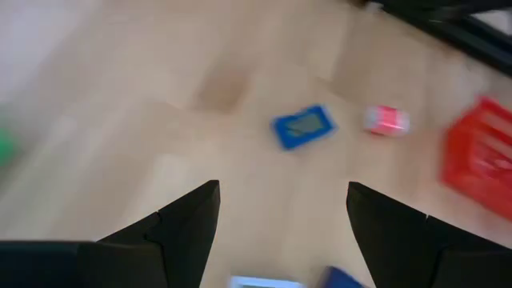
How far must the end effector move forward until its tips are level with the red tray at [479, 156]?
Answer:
roughly 17.6 centimetres
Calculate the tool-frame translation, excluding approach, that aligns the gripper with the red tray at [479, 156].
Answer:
right by 24.2 centimetres and down by 5.5 centimetres
